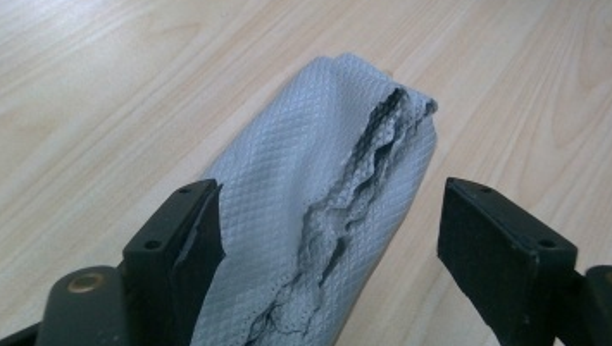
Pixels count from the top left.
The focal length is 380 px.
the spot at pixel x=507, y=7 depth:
21.2cm.
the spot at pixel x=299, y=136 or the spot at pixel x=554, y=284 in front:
The spot at pixel x=554, y=284.
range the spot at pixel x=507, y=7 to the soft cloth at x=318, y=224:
19.1cm.
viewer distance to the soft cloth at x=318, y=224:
9.6cm.
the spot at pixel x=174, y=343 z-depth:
6.0cm.
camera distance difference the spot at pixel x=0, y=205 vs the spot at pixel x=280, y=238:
3.7cm.
